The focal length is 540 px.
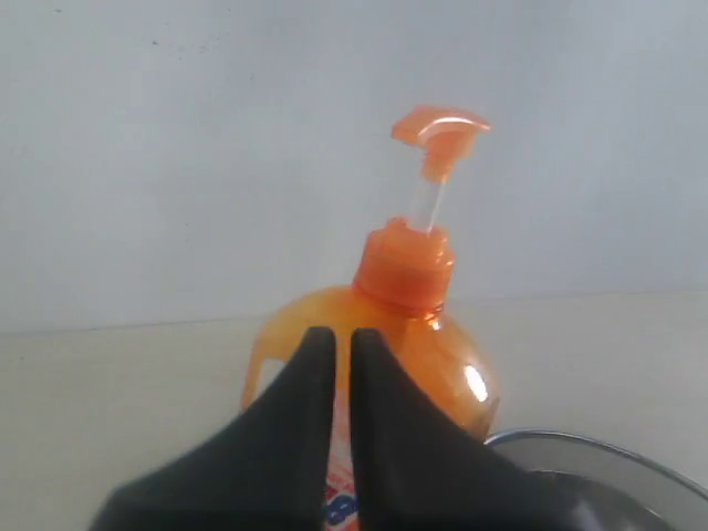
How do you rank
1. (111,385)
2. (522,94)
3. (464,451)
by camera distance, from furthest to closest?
(522,94)
(111,385)
(464,451)

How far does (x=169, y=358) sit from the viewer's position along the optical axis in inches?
20.67

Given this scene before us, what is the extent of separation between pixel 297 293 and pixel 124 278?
0.187m

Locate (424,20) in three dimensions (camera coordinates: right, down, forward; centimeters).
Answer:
(7.4, -22.6, 56.1)

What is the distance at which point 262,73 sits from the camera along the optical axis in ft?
1.671

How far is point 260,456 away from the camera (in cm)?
6.6

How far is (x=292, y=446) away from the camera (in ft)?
0.227

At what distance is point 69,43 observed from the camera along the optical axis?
43.0 cm

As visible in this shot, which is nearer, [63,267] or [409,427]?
[409,427]

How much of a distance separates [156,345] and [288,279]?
153mm

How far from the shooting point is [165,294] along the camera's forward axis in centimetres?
55.0

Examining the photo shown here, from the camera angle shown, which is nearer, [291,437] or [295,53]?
[291,437]

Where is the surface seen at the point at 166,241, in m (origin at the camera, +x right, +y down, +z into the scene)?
(-0.179, 0.000, 0.527)

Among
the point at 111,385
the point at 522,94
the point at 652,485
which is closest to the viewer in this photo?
the point at 652,485

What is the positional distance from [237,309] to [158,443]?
0.201 m

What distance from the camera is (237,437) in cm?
7.2

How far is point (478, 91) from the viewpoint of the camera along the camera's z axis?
0.628 metres

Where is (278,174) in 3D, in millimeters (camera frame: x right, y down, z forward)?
(-75, -69, 557)

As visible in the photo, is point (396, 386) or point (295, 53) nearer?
point (396, 386)

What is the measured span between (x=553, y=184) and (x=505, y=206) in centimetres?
8.1

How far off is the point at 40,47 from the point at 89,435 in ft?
0.974

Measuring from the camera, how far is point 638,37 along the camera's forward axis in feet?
2.293

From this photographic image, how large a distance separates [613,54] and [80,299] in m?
0.675
